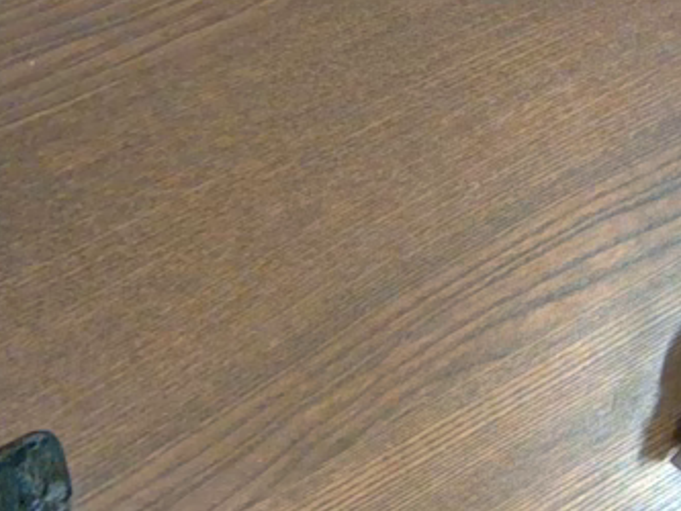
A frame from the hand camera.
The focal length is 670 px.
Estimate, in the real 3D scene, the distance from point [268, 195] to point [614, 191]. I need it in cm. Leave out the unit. 14.7
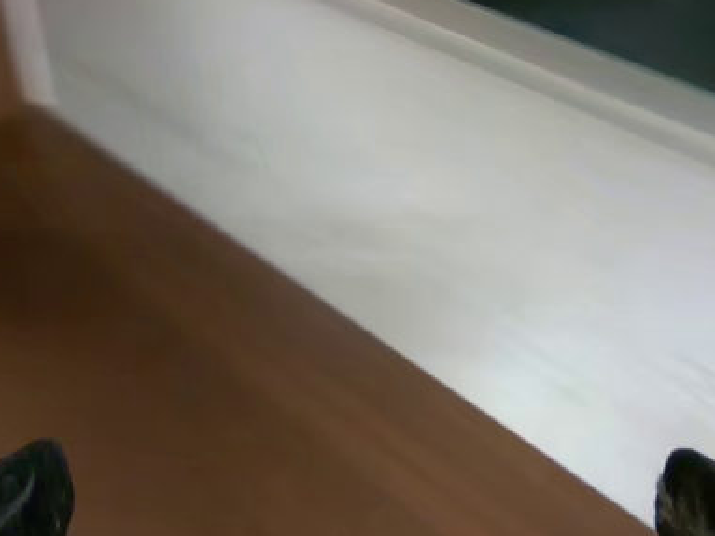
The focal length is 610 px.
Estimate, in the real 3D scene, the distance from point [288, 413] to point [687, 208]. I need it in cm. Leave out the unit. 43.1
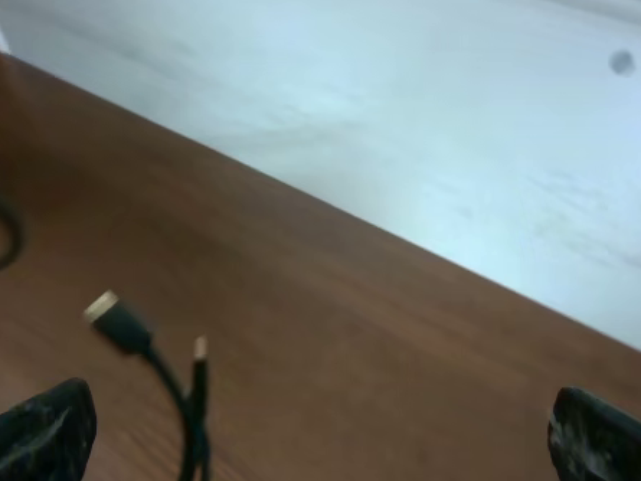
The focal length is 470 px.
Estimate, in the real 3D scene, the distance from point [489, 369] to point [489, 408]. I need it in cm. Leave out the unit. 4.9
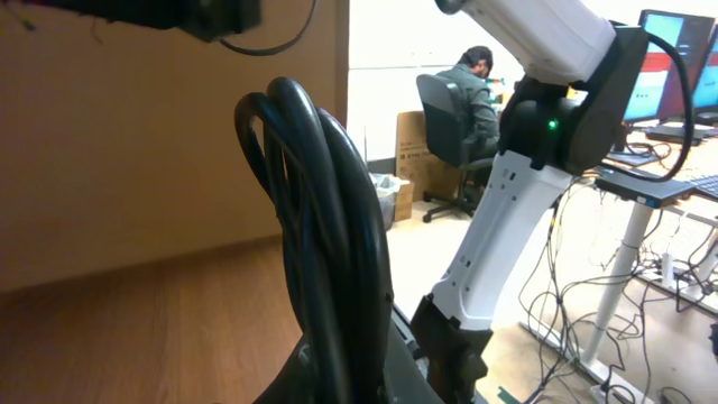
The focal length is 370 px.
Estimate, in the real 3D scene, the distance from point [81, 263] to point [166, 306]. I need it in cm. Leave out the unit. 24.6
